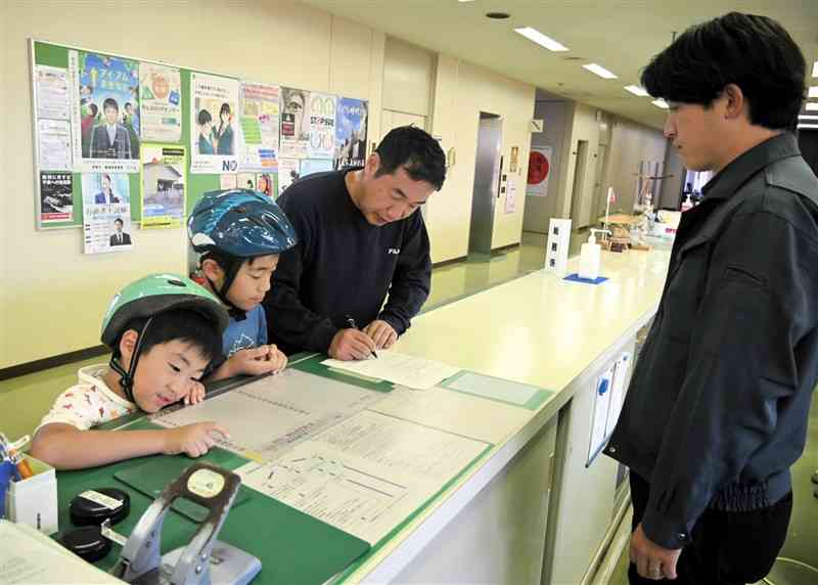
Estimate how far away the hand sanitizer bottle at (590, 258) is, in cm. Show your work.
Edges: (595, 229), (588, 280)
True size ≈ 27.2 cm
Apparent size = sqrt((595 - 588)^2 + (280 - 229)^2) = 51 px
Focal length ≈ 610 px
Distance = focal length * true size / apparent size = 610 * 27.2 / 51 = 325.3 cm
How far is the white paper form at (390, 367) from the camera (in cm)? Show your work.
Edges: (322, 362), (458, 371)
True size ≈ 35.9 cm
Apparent size = sqrt((458 - 322)^2 + (371 - 362)^2) = 136 px
Distance = focal length * true size / apparent size = 610 * 35.9 / 136 = 161.0 cm
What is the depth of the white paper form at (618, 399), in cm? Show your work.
Edges: (621, 354), (608, 438)
True size ≈ 31.7 cm
Apparent size = sqrt((621 - 608)^2 + (438 - 354)^2) = 85 px
Distance = focal length * true size / apparent size = 610 * 31.7 / 85 = 227.5 cm
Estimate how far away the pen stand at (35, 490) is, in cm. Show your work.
Edges: (32, 457), (32, 528)
True size ≈ 9.3 cm
Apparent size = 528 - 457 = 71 px
Distance = focal length * true size / apparent size = 610 * 9.3 / 71 = 79.9 cm
